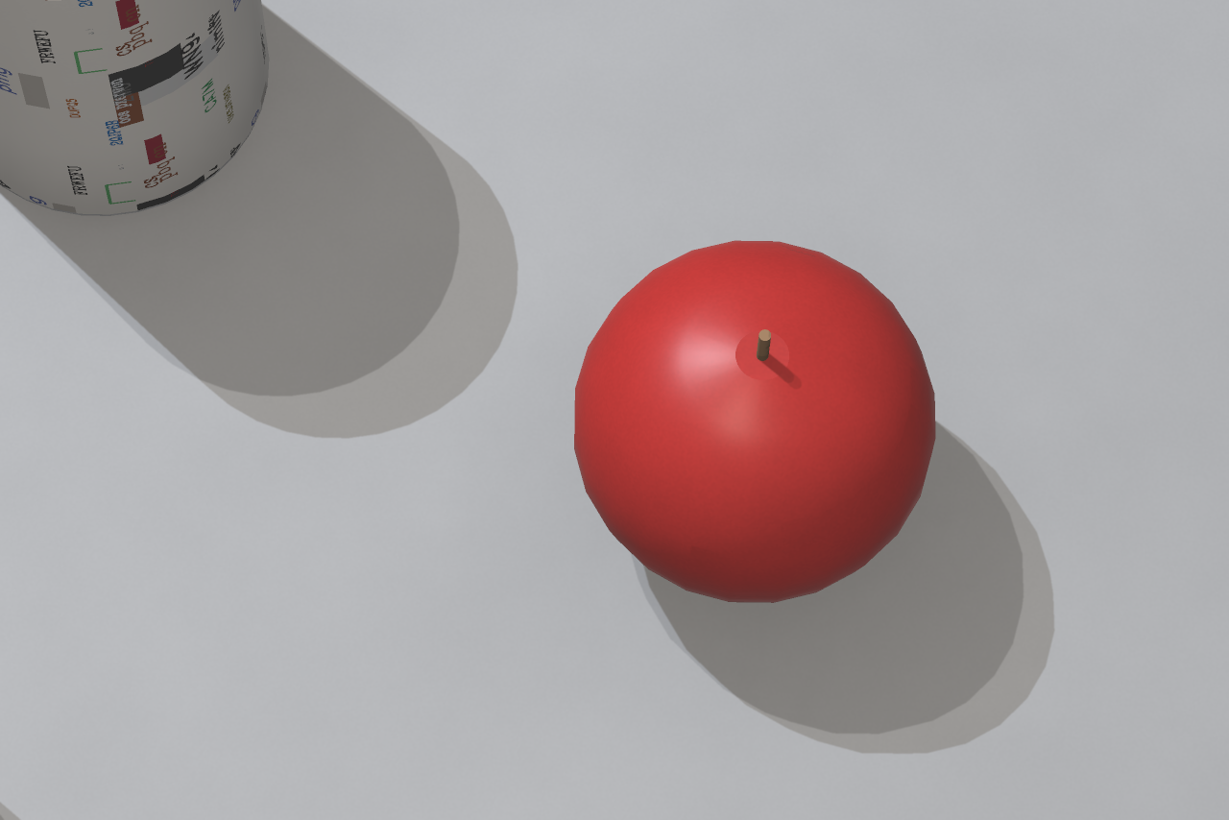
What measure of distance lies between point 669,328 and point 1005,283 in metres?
0.110

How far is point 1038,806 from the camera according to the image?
848 mm

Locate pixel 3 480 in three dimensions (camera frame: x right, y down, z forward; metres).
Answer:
(-0.134, 0.015, 0.873)

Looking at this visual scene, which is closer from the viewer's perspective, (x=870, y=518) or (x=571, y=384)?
(x=870, y=518)

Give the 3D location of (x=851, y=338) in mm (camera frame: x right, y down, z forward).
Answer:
(48, -15, 816)

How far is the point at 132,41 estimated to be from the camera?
82.3 cm

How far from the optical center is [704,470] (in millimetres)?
808

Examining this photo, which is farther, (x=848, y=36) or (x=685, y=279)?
(x=848, y=36)

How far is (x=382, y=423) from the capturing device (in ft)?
2.885

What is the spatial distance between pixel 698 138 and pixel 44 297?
15.2cm

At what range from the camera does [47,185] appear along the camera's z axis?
2.892 feet

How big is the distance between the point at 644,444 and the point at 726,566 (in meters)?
0.031

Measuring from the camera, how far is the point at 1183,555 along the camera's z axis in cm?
87.0

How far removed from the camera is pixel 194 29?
32.87 inches

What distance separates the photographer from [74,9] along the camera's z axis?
80.4cm

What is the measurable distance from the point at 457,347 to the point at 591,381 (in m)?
0.066

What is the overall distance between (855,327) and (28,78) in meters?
0.180

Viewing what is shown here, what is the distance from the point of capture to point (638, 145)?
0.907 m

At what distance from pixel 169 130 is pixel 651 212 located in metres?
0.112

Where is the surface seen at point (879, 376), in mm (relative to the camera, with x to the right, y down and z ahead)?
(54, -7, 816)
